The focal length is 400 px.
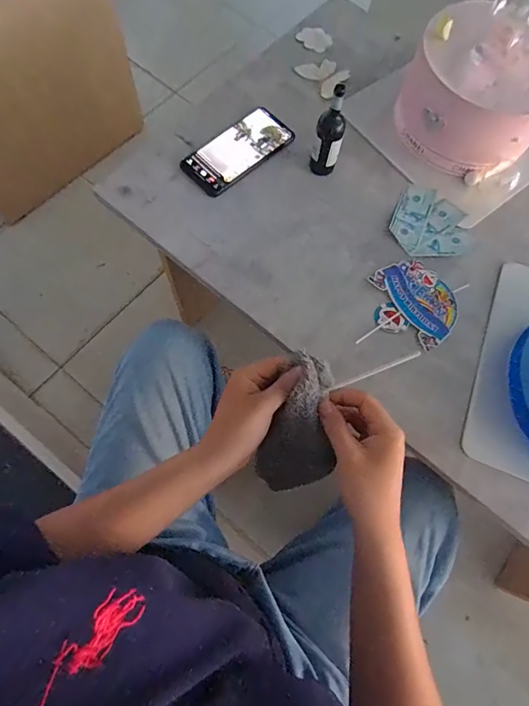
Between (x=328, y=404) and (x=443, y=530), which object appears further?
(x=443, y=530)

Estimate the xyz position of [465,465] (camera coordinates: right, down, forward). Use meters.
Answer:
(0.222, 0.124, 0.440)

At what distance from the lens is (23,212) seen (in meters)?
1.04

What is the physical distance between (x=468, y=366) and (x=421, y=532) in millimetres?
200

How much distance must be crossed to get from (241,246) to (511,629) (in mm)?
974

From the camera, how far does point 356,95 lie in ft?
1.96

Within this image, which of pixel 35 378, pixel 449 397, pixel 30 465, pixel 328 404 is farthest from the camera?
pixel 35 378

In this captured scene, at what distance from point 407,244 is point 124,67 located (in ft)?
3.07

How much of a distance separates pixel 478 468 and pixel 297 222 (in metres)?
0.37

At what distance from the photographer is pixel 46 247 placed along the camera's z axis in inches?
40.17

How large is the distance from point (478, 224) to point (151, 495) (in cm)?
52.9

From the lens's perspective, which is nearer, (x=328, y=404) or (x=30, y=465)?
(x=328, y=404)

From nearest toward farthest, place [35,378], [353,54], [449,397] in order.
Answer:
1. [449,397]
2. [353,54]
3. [35,378]

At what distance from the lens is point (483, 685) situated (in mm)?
848

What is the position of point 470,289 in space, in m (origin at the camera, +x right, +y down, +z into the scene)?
(0.263, -0.081, 0.509)

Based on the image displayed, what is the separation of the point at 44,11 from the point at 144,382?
82.2 cm

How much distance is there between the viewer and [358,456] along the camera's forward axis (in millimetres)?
304

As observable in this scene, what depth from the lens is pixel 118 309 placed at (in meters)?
0.99

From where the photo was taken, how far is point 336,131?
0.49 metres

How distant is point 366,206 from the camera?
0.54 meters

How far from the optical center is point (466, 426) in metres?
0.46

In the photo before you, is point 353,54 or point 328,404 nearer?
point 328,404

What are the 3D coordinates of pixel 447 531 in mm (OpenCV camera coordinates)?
(222, 216, 483)
